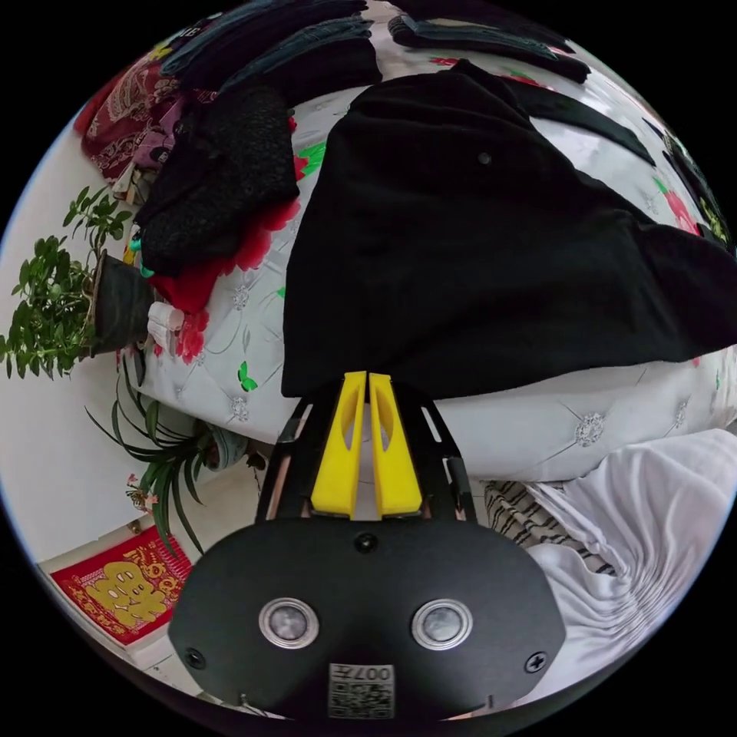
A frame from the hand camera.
What distance separates point x=457, y=427 from point x=193, y=345?
[a] 0.451 m [b] 0.278 m
[a]

Estimate how far from the lens point x=250, y=474 is.
[a] 0.732 m [b] 1.573 m
[b]

how far away is point x=193, y=345 from the camera in this shot
[a] 0.557 m [b] 0.324 m
[b]

From point x=194, y=344, how far is point x=250, y=474?
[a] 2.989 m [b] 1.710 m [c] 0.978 m
[b]

